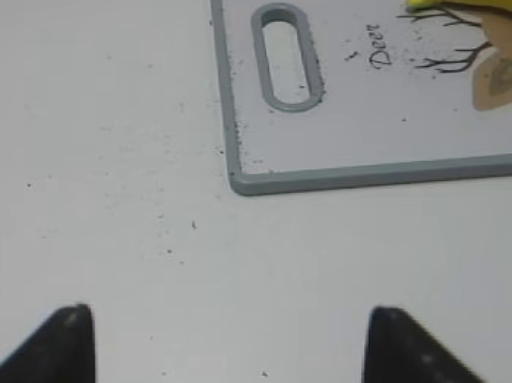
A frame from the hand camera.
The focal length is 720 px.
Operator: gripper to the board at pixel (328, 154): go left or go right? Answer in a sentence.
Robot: With the gripper as reference, the board at pixel (328, 154) sits to the right.
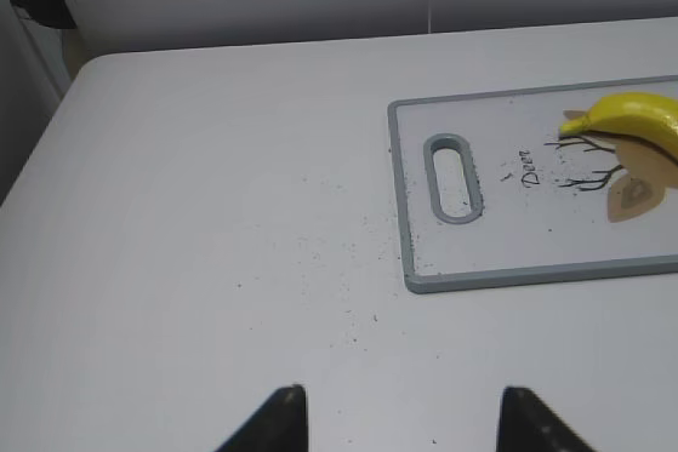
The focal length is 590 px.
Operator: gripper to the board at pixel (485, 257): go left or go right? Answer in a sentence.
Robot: With the gripper as reference, the board at pixel (485, 257) sits to the right.
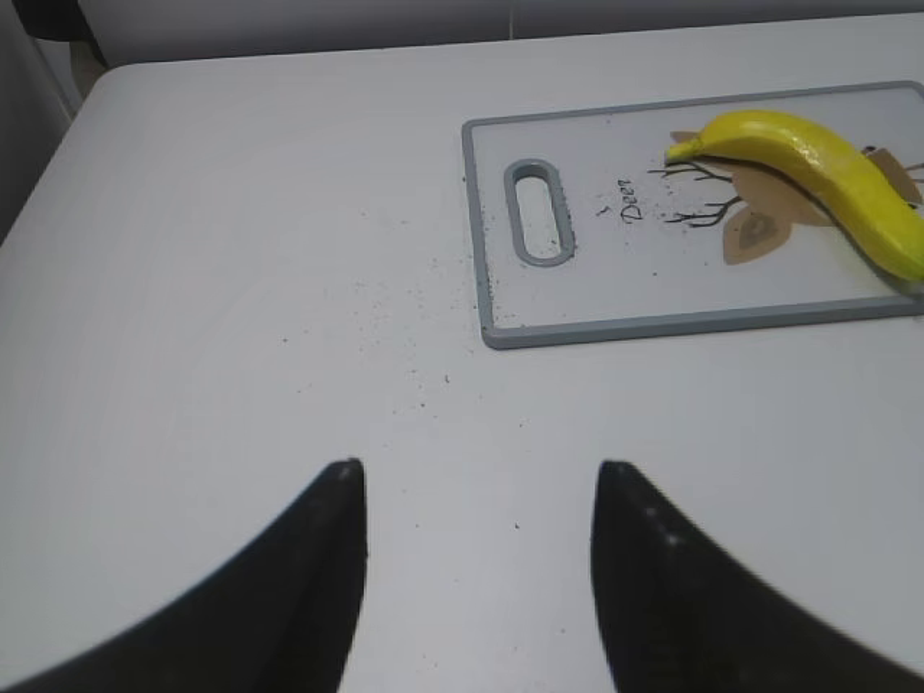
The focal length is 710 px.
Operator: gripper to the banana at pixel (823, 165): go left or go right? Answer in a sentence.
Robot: With the gripper as reference, the banana at pixel (823, 165) sits to the right.
